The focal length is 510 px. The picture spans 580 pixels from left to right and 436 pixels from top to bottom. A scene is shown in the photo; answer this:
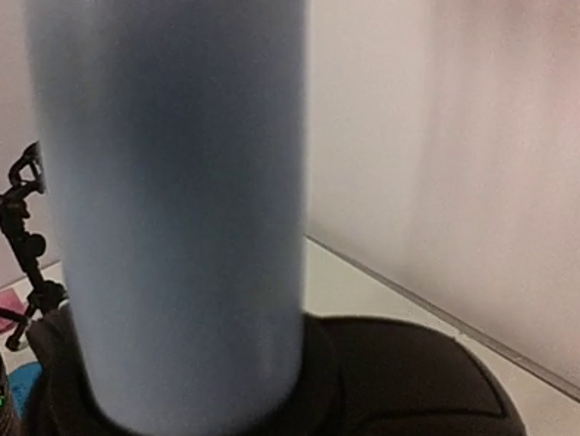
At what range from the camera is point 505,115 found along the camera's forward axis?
0.362 meters

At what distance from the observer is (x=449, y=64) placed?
0.385 m

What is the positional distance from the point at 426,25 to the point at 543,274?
0.747 ft

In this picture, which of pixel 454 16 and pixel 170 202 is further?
pixel 454 16

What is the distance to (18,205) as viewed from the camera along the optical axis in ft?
1.367

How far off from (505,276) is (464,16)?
225 mm

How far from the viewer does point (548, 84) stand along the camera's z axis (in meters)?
0.320

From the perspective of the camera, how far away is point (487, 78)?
361mm

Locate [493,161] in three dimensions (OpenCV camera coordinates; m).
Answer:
(0.166, -0.046, 0.389)

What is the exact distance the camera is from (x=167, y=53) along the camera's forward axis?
0.051m

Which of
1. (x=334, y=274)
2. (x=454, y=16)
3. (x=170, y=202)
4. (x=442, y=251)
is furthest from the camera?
(x=334, y=274)

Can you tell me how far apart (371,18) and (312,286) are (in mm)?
296

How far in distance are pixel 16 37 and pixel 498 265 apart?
2.001 ft

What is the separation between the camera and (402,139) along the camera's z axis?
0.466 m

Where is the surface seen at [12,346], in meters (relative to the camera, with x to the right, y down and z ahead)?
(-0.324, 0.152, 0.519)

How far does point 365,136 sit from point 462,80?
0.465 ft

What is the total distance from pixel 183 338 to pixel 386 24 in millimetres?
416

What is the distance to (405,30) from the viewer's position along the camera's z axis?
1.333 feet

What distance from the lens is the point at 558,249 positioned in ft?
1.205

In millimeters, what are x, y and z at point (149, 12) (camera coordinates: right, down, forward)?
(-15, -22, 49)

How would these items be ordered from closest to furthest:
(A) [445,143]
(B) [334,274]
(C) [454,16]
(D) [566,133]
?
(D) [566,133]
(C) [454,16]
(A) [445,143]
(B) [334,274]

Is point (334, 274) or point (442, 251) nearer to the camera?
point (442, 251)

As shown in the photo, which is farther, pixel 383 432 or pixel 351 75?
pixel 351 75
